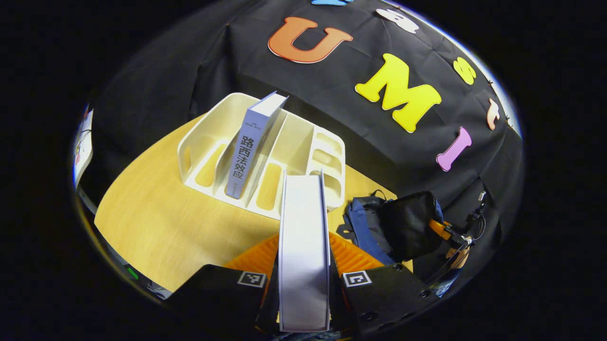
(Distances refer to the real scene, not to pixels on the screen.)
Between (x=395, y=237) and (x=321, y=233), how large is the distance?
494 millimetres

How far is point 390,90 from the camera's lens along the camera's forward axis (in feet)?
1.481

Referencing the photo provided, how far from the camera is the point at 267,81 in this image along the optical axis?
19.67 inches

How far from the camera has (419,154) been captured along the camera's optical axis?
0.590 m

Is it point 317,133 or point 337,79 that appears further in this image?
point 337,79

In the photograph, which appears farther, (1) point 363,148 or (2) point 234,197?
(1) point 363,148

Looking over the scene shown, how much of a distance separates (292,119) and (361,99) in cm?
35.0

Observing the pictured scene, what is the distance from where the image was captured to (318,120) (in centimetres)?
60.2

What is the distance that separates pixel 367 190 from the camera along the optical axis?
2.216ft

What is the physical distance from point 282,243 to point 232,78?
0.742 meters

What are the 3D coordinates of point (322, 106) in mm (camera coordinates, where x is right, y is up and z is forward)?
(79, 310, 558)

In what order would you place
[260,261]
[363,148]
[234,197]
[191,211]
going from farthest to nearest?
[363,148] > [234,197] > [191,211] > [260,261]

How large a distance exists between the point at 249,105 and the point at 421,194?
617mm

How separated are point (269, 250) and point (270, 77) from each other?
0.649 meters

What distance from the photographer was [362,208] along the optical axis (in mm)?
487

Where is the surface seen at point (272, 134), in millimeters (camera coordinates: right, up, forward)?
(-85, 121, 403)

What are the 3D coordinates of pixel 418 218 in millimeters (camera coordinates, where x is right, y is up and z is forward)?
(385, -171, 369)

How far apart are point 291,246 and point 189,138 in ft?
0.929

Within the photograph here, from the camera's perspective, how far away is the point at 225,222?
10.98 inches

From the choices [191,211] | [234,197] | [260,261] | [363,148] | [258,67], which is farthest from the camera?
[363,148]

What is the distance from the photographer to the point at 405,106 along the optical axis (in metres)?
0.476

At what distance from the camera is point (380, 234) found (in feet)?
1.485

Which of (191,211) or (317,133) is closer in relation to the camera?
(191,211)
